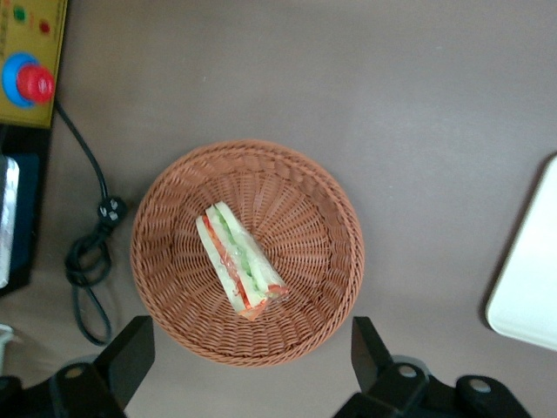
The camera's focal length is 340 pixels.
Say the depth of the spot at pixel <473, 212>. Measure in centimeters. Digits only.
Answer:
45.5
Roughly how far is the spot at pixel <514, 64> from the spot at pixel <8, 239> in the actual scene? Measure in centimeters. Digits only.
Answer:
64.2
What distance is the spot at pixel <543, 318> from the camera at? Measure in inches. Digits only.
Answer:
18.5
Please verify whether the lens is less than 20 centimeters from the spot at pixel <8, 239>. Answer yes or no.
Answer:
No
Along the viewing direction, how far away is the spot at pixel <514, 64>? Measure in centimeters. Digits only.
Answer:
42.2
